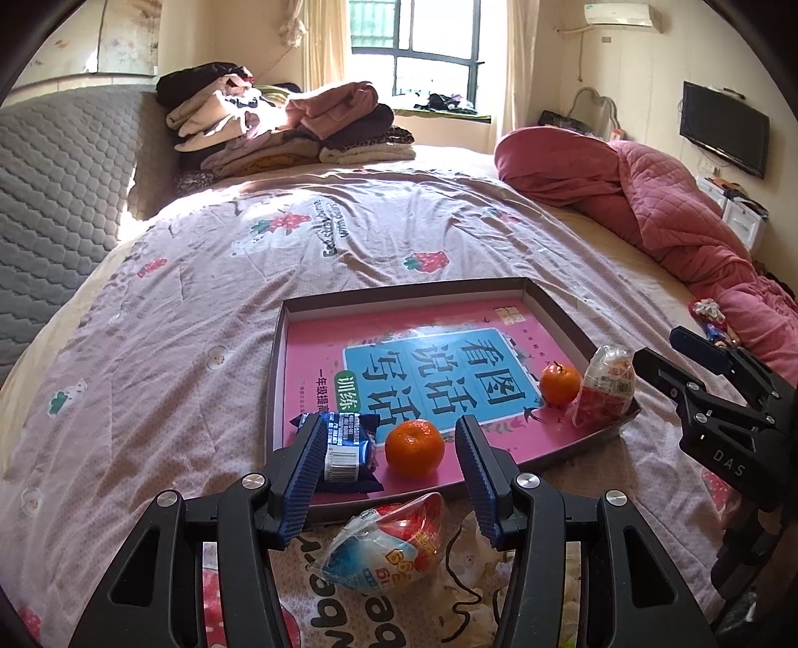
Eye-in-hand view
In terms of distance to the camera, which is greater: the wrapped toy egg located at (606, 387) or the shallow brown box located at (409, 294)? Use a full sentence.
Of the wrapped toy egg located at (606, 387) and the shallow brown box located at (409, 294), the one with the larger depth is the shallow brown box.

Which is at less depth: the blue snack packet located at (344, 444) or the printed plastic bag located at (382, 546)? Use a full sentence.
For the blue snack packet located at (344, 444) versus the printed plastic bag located at (382, 546), closer to the camera is the printed plastic bag.

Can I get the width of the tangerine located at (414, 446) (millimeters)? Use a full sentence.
The physical width of the tangerine located at (414, 446) comes out to 40 millimeters.

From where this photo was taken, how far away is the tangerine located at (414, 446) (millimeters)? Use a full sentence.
Measured from the camera, the tangerine located at (414, 446) is 189 millimeters away.

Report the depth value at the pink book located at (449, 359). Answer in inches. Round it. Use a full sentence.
The pink book located at (449, 359) sits 11 inches from the camera.

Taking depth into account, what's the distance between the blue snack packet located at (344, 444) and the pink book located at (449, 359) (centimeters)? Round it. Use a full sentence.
Measured in 3D, the distance from the blue snack packet located at (344, 444) to the pink book located at (449, 359) is 14 centimeters.

